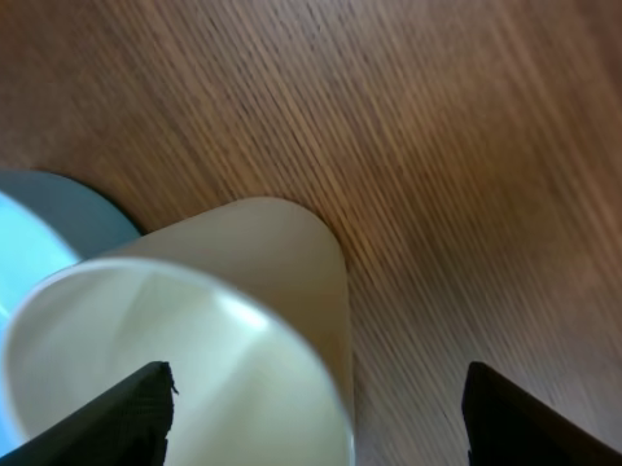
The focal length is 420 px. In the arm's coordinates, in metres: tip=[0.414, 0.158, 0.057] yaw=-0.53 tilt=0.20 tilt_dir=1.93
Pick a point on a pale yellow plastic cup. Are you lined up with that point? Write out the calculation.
Pale yellow plastic cup: at (96, 317)
Where the gripper would land: (346, 265)
Offset right in the picture ~ -0.061 m
Offset up in the picture ~ 0.004 m
Picture right, in the arm's axes = (cos(yaw), sin(yaw)) = (cos(-0.53), sin(-0.53)) = (0.863, -0.506)
Picture up, in the arm's axes = (-sin(yaw), cos(yaw)) = (0.506, 0.863)
Move = offset right * picture right + offset up * picture up = -0.061 * (0.863, -0.506) + 0.004 * (0.506, 0.863) = (-0.051, 0.034) m
Target = tip + move = (0.414, 0.158) + (-0.051, 0.034) = (0.363, 0.192) m
Length of the move = sqrt((-0.051)**2 + 0.034**2) = 0.061 m
Lined up (within 0.02 m)? 0.061 >= 0.02, so no
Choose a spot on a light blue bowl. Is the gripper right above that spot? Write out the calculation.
Light blue bowl: at (1, 225)
Where the gripper would land: (346, 265)
Offset right in the picture ~ -0.147 m
Offset up in the picture ~ 0.007 m
Picture right, in the arm's axes = (cos(yaw), sin(yaw)) = (cos(-0.53), sin(-0.53)) = (0.863, -0.506)
Picture up, in the arm's axes = (-sin(yaw), cos(yaw)) = (0.506, 0.863)
Move = offset right * picture right + offset up * picture up = -0.147 * (0.863, -0.506) + 0.007 * (0.506, 0.863) = (-0.123, 0.080) m
Target = tip + move = (0.414, 0.158) + (-0.123, 0.080) = (0.291, 0.238) m
Length of the move = sqrt((-0.123)**2 + 0.080**2) = 0.147 m
Lined up (within 0.02 m)? 0.147 >= 0.02, so no
